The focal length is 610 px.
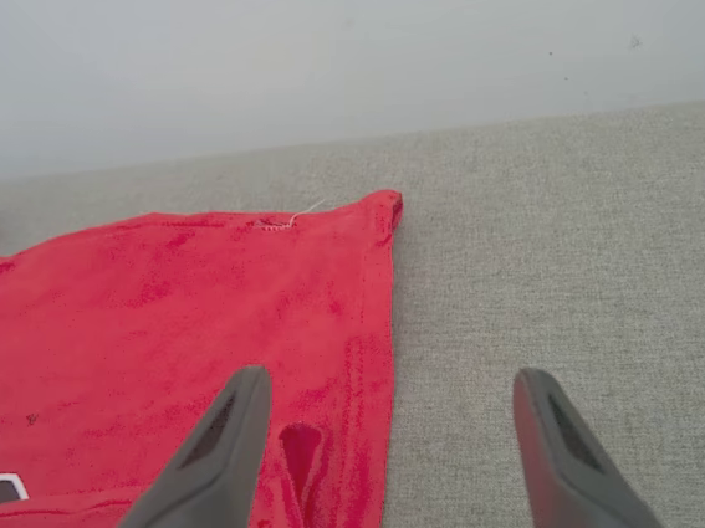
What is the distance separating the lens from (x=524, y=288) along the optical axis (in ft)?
0.870

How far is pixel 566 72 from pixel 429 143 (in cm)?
21.2

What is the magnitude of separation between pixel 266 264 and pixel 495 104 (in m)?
0.324

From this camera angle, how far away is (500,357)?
0.797ft

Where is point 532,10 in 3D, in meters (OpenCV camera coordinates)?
(0.141, -0.197, 0.477)

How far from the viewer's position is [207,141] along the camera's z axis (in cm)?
60.5

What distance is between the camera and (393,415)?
0.235 m

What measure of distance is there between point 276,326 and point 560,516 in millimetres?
204

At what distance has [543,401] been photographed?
94 millimetres

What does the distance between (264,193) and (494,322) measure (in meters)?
0.165

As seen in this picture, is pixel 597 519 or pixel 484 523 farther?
pixel 484 523

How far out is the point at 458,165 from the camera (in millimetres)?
346

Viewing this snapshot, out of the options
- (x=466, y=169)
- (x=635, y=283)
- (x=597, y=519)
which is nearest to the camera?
(x=597, y=519)

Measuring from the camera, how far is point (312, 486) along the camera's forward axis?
8.51 inches

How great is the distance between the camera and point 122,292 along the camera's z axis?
314mm

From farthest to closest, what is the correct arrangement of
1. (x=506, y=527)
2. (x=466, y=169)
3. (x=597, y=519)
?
(x=466, y=169) > (x=506, y=527) > (x=597, y=519)

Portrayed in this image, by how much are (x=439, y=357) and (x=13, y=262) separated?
0.251 metres

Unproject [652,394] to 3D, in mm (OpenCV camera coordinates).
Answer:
(110, 48, 220)

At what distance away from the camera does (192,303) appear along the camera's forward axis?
300 mm

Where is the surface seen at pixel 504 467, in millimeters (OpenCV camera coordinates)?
(53, 72, 213)

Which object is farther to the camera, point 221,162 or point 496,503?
point 221,162

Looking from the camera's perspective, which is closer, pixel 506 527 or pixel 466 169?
pixel 506 527

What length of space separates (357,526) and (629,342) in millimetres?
125
